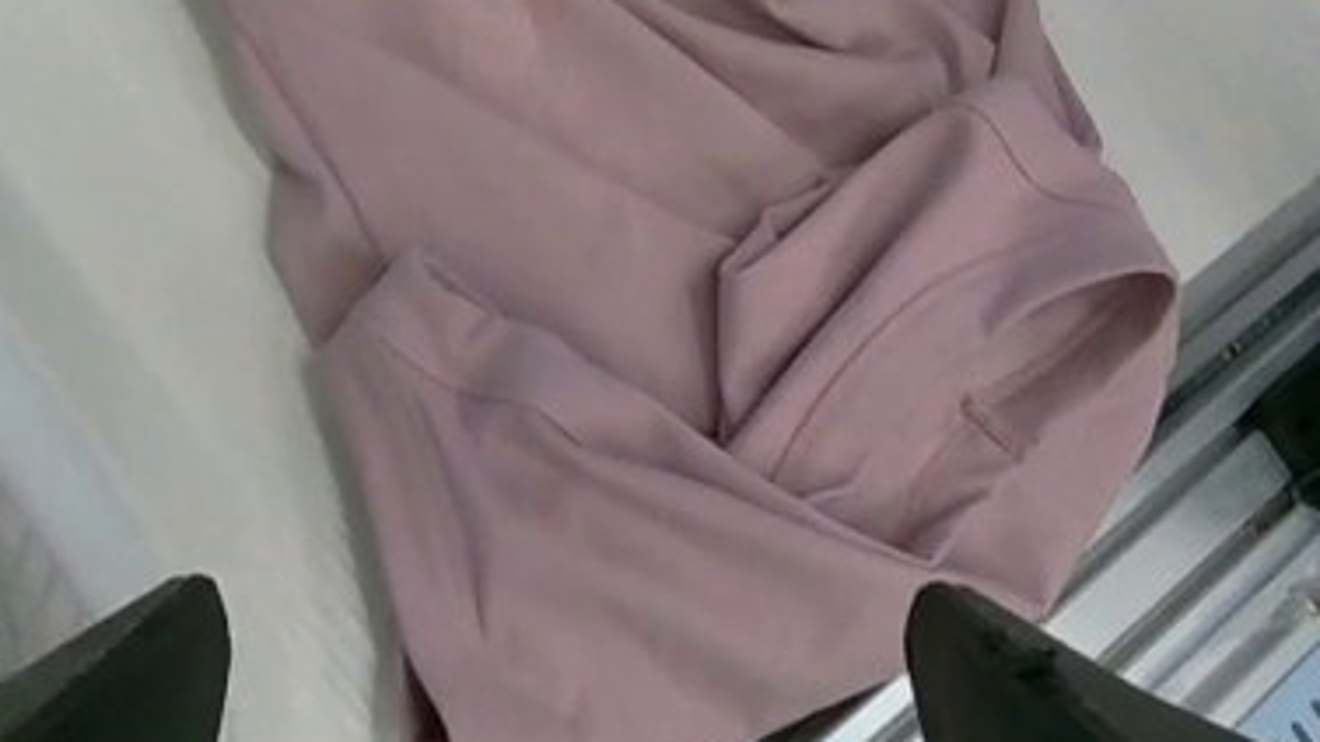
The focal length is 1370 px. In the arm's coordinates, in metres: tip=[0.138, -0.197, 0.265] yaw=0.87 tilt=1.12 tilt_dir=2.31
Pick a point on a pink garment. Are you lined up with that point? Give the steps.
Pink garment: pixel (726, 278)
Going straight down, the gripper lands at: (351, 707)
Error right in the image ~ 0.103 m
Error up in the image ~ 0.129 m
Image right, in the arm's axes = (cos(yaw), sin(yaw)) = (cos(0.87), sin(0.87)) = (0.645, 0.764)
Image up, in the arm's axes = (-sin(yaw), cos(yaw)) = (-0.764, 0.645)
Move = error right * image right + error up * image up = 0.103 * (0.645, 0.764) + 0.129 * (-0.764, 0.645) = (-0.032, 0.162) m
Target = tip + move = (0.138, -0.197) + (-0.032, 0.162) = (0.106, -0.035) m
Distance to move = sqrt((-0.032)**2 + 0.162**2) = 0.165 m
Lined up (within 0.02 m)? 0.165 >= 0.02, so no
